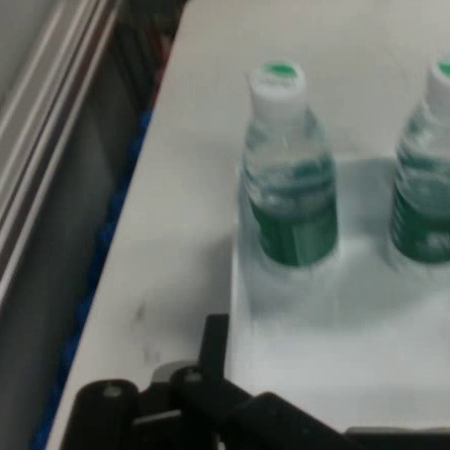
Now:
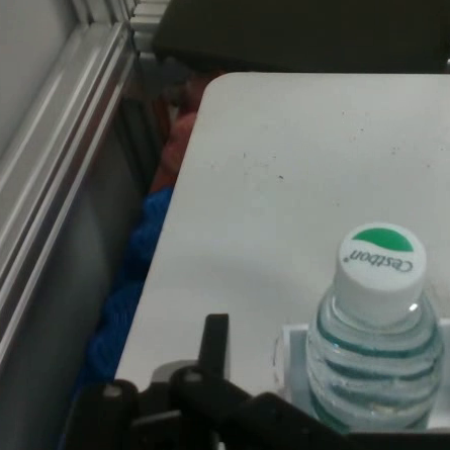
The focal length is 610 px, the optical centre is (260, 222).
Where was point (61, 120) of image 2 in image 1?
[65, 40]
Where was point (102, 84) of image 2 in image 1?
[99, 9]
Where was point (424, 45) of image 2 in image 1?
out of view
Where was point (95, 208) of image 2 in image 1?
[99, 125]
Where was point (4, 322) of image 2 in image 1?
[29, 200]
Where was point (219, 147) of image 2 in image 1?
[197, 53]
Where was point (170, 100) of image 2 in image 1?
[162, 28]
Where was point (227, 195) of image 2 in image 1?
[202, 91]
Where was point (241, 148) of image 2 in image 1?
[214, 53]
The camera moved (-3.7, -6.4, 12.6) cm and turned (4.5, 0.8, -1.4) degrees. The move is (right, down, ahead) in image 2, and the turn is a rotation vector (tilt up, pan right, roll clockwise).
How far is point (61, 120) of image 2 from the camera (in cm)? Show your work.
Match in image 1: (65, 40)
Lens distortion: small
With the camera's turn undone = (65, 40) rotated by (-4.5, -0.8, 1.4) degrees = (63, 86)
Parallax in y = 86 − 120 = -34 px
Pixels from centre = 86 − 222 = -136 px
Depth = (focal length × move down − pixels from centre × move ahead) / parallax = (610 × (-6.4) − (-136) × 12.6) / (-34) = (-3904 − (-1713.6)) / (-34) = -2190.4 / (-34) = 64.4 cm
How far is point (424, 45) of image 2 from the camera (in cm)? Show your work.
Match in image 1: out of view, so can't triangulate
Depth ≈ 63.4 cm
